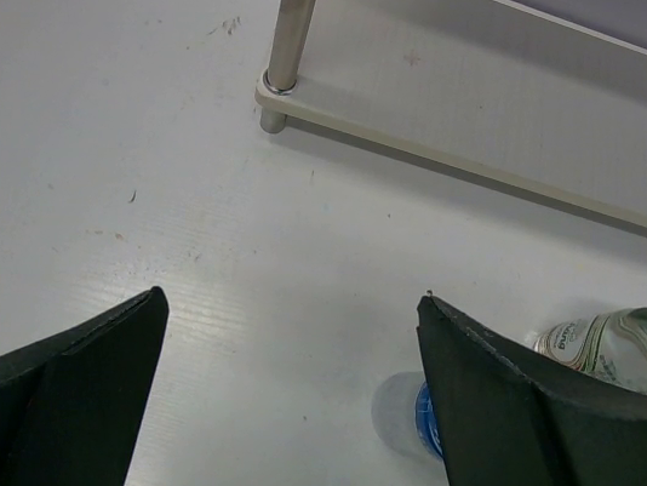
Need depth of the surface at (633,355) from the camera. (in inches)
13.4 inches.
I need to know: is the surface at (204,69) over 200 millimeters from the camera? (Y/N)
Y.
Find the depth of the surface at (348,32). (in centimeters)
43.7 centimeters.
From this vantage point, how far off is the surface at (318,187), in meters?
0.456 meters.
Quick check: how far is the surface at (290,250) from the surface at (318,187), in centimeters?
7.0 centimeters.
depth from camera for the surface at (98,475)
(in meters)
0.102 meters.
